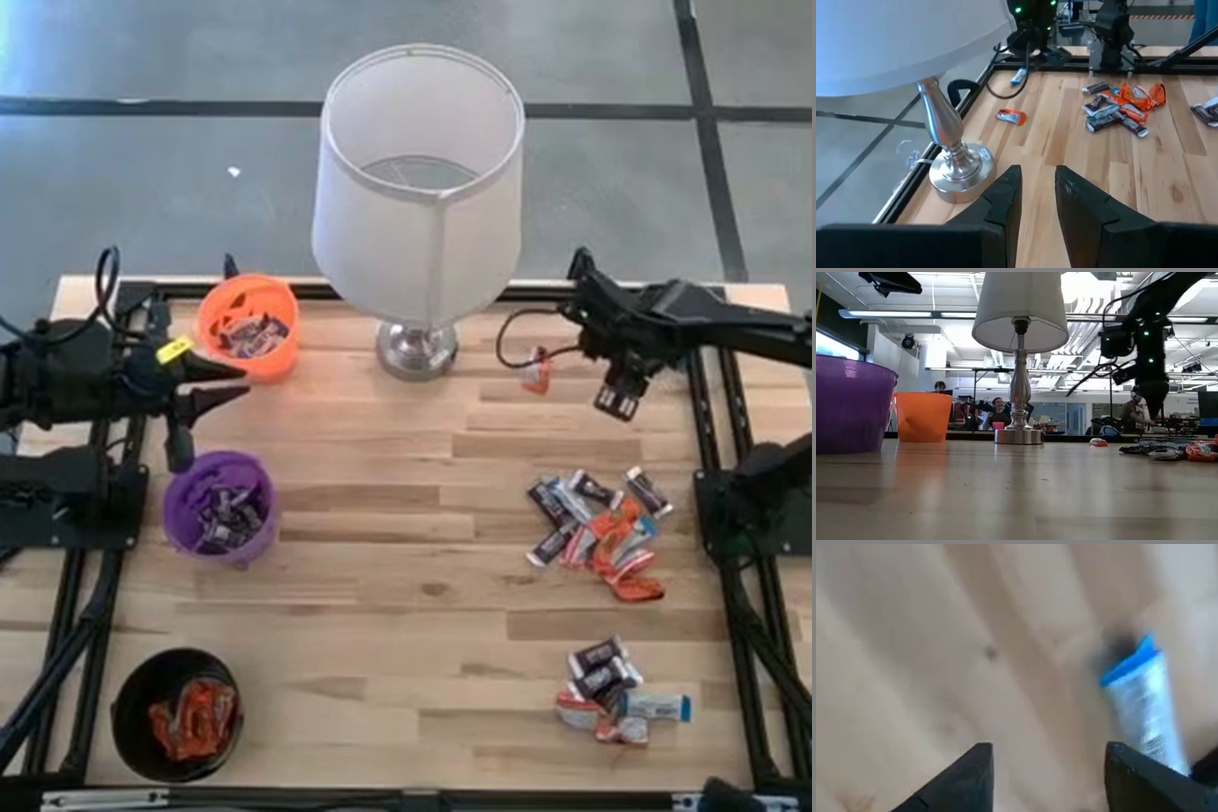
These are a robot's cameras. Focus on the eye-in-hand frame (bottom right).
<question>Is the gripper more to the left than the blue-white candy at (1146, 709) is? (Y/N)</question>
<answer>Y</answer>
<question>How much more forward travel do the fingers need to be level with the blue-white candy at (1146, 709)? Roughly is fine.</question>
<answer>~8 cm</answer>
